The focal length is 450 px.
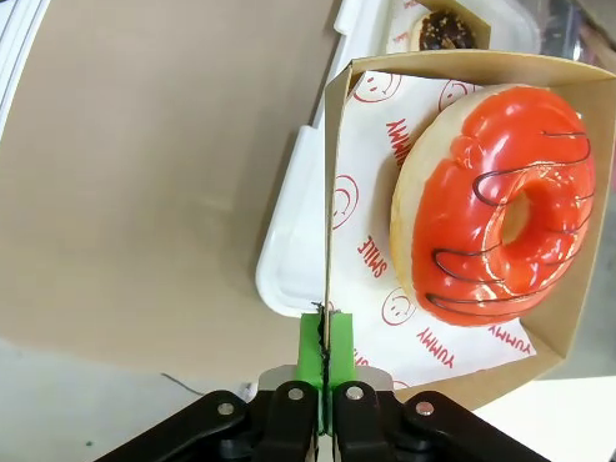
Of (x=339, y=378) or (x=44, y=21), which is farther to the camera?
(x=44, y=21)

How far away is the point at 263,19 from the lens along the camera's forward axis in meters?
0.391

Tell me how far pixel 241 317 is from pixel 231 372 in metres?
0.064

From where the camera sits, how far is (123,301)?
1.278 feet

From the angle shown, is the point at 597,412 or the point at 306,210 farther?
the point at 597,412

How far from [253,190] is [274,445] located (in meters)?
0.353

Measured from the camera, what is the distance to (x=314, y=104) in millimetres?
434

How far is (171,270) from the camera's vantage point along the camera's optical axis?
1.328 ft

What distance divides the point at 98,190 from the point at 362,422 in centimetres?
33.9

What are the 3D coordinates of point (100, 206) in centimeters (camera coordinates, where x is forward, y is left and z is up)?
(36.4, 18.0, 2.0)

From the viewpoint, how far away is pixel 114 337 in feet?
1.287

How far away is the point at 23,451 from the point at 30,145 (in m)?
1.379

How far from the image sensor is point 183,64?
14.53 inches

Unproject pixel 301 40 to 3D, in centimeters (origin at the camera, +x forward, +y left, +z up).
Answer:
(41.3, 0.7, 18.5)

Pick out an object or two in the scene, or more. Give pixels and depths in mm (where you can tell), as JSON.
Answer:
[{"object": "chocolate donut", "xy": [447, 30], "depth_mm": 455}, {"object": "printed white paper liner", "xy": [372, 227]}, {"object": "red glazed donut", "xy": [497, 202]}, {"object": "brown cardboard box", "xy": [466, 73]}]

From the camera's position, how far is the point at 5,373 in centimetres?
111.7

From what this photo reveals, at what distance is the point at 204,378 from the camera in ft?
1.455

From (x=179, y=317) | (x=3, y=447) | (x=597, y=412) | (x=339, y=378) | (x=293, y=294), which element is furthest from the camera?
(x=3, y=447)
